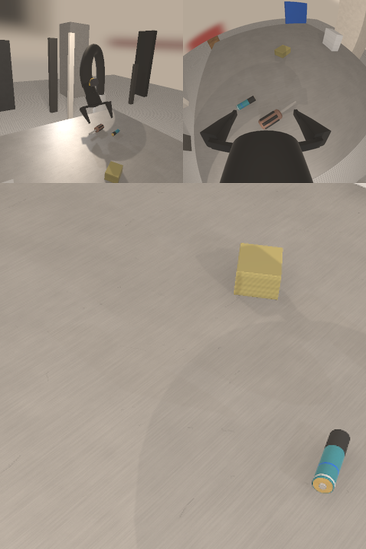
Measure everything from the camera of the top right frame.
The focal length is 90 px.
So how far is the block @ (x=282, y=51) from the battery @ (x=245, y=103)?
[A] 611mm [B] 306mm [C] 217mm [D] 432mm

[C]

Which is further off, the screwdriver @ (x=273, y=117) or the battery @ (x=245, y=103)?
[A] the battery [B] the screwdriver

[A]

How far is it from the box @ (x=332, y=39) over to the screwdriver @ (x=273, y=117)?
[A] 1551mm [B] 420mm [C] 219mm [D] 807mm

[B]

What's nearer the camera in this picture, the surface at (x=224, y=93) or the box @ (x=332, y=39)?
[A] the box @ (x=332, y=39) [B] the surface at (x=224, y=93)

[B]

